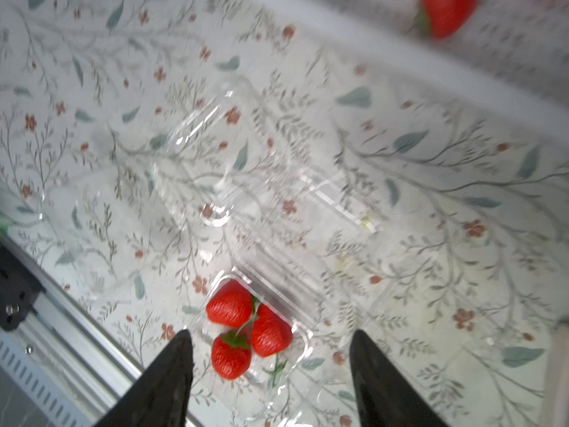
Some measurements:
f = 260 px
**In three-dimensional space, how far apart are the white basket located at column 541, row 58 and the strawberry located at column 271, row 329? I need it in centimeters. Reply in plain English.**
The 3D distance between the white basket located at column 541, row 58 and the strawberry located at column 271, row 329 comes to 31.0 cm.

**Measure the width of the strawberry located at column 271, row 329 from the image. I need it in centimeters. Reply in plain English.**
The strawberry located at column 271, row 329 has a width of 3.4 cm.

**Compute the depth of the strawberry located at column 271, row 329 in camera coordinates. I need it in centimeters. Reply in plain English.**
The range from the camera to the strawberry located at column 271, row 329 is 22.3 cm.

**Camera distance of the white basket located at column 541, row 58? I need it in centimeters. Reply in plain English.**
From where the picture was taken, the white basket located at column 541, row 58 is about 21.1 cm away.

